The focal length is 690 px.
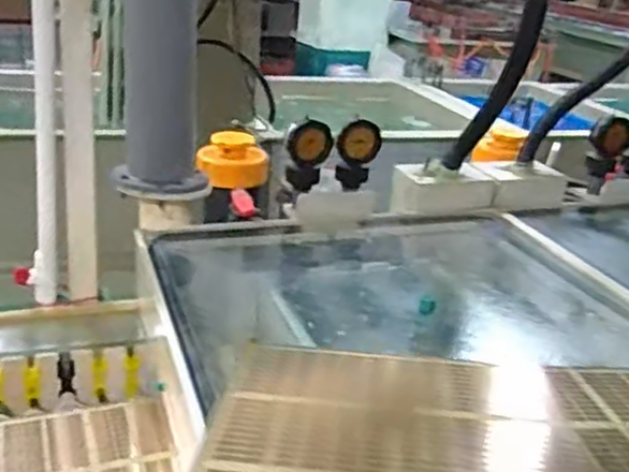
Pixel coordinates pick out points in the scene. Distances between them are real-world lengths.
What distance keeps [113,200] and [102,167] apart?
54 millimetres

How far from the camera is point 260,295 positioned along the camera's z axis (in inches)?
40.22

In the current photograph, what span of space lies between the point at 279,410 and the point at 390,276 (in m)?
0.507

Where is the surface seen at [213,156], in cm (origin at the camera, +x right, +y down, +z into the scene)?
(-19.2, -15.1, 131.6)

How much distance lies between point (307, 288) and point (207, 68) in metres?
1.311

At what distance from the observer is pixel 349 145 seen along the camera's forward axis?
3.739 feet

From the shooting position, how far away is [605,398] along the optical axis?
0.700 meters

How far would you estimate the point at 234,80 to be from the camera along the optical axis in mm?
2185

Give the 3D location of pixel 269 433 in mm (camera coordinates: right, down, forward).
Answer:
(-39, 172, 595)

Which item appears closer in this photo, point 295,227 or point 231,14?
point 295,227

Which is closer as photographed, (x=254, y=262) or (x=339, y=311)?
(x=339, y=311)

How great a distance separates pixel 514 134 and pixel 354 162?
55.5cm

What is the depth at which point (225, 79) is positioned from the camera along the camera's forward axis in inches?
85.45

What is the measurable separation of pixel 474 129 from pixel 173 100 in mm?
508

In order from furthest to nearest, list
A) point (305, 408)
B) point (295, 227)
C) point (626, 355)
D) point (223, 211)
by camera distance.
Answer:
point (223, 211) → point (295, 227) → point (626, 355) → point (305, 408)

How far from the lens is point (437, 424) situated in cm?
63.8

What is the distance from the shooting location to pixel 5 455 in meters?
0.827

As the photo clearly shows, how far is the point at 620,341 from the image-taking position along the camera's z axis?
0.885 metres

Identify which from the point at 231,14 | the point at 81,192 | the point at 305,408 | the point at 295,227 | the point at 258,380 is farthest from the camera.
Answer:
the point at 231,14

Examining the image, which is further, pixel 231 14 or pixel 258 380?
pixel 231 14

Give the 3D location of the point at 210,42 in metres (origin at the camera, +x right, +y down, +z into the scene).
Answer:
(-0.306, -0.572, 2.068)

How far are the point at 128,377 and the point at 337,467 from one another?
1.710ft

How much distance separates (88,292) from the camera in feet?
3.550
